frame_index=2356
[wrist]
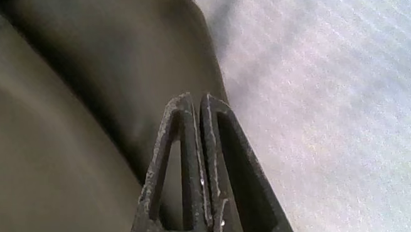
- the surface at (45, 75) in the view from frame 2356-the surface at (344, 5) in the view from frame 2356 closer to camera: the surface at (45, 75) in the view from frame 2356
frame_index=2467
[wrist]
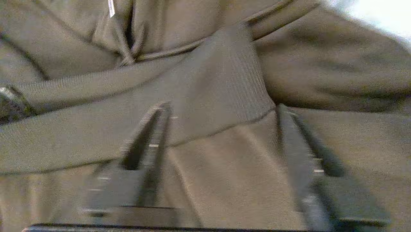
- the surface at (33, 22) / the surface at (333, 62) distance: 10.4 in
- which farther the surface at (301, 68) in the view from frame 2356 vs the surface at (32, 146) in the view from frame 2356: the surface at (301, 68) in the view from frame 2356
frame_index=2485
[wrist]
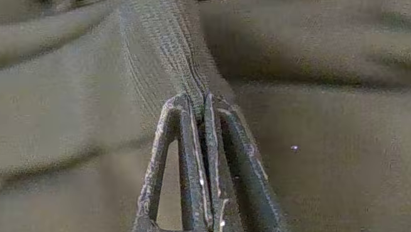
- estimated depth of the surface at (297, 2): 6.9 in
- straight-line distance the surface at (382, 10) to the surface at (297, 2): 1.3 in
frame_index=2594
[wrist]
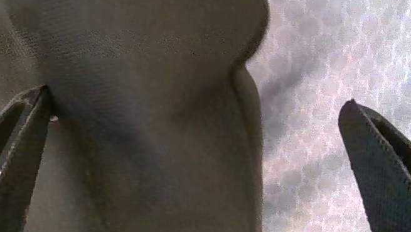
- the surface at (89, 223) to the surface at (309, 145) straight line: 3.2 in
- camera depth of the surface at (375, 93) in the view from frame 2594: 5.7 in
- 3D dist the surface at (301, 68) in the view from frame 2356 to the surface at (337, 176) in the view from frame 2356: 2.6 in
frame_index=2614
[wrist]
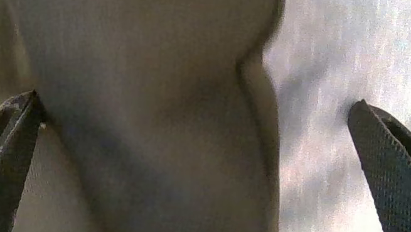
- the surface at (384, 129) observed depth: 4.0 in
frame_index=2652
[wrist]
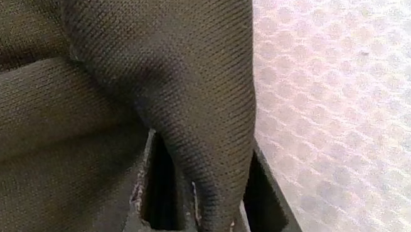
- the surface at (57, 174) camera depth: 4.9 in
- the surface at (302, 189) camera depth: 5.7 in
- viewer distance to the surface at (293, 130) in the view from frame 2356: 9.2 in
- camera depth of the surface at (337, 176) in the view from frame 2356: 9.5 in
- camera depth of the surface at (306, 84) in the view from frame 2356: 9.1 in
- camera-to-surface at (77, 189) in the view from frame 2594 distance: 5.0 in
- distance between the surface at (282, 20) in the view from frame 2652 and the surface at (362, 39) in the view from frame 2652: 1.2 in
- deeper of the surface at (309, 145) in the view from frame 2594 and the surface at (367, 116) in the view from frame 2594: the surface at (309, 145) in the view from frame 2594
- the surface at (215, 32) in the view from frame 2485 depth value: 6.9 in
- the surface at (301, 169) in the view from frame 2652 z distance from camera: 5.8 in
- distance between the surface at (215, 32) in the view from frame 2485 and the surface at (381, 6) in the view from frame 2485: 2.7 in
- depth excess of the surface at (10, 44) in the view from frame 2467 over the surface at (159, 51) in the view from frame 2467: 1.2 in
